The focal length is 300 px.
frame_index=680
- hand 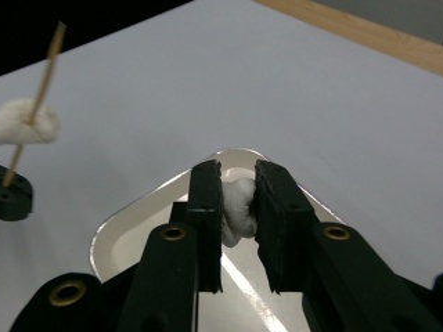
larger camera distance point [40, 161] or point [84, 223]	Point [40, 161]
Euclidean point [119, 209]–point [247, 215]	17.3 cm
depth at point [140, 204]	22.6 cm
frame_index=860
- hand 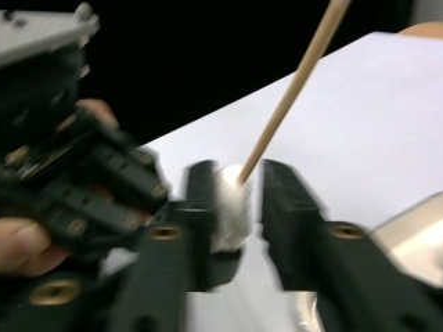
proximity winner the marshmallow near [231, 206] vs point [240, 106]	The marshmallow near [231, 206]
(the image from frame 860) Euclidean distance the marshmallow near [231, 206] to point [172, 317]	5.2 cm
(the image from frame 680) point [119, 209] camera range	24.2 cm
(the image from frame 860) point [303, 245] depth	7.4 cm
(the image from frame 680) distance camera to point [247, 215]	9.5 cm
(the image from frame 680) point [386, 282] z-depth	5.4 cm
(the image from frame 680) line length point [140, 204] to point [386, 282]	19.4 cm
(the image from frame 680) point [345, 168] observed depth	24.9 cm
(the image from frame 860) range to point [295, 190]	8.2 cm
